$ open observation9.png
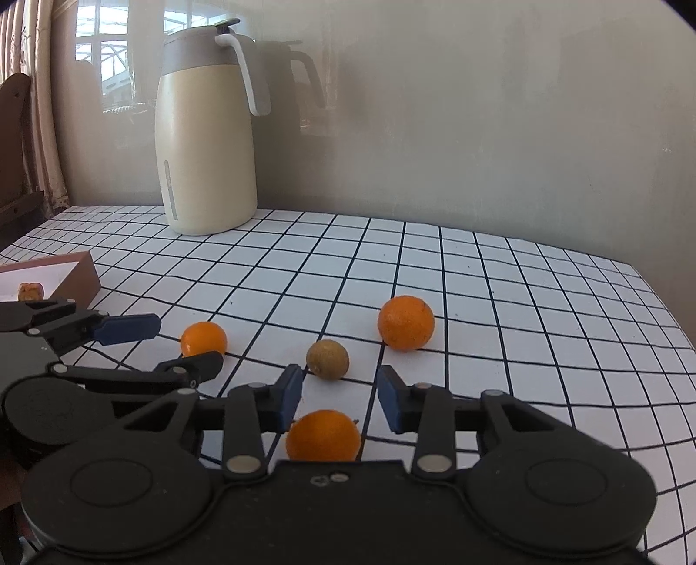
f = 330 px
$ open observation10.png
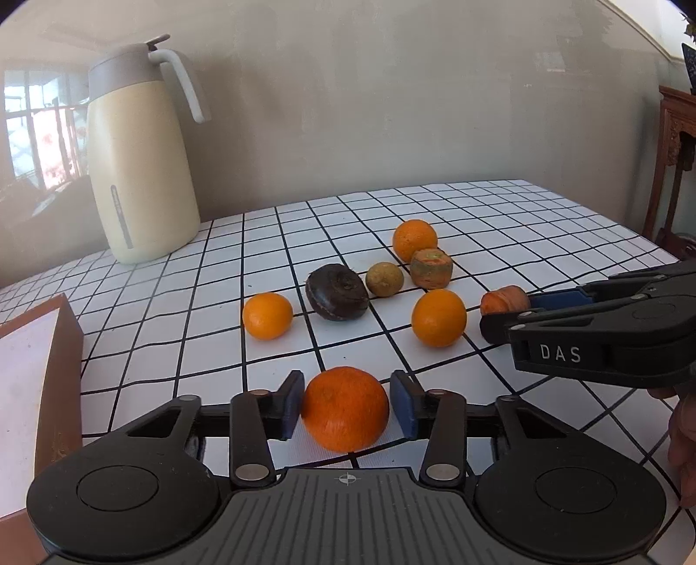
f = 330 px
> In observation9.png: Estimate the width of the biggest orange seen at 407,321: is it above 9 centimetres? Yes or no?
No.
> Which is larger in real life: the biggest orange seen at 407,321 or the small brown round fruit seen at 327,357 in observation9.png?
The biggest orange.
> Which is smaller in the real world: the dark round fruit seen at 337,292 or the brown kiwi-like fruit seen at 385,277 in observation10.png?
The brown kiwi-like fruit.
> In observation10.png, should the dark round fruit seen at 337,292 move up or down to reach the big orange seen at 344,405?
Down.
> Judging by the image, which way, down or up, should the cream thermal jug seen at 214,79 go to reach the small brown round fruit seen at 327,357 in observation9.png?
Down.
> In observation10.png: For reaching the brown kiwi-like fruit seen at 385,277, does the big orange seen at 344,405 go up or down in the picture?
Up.
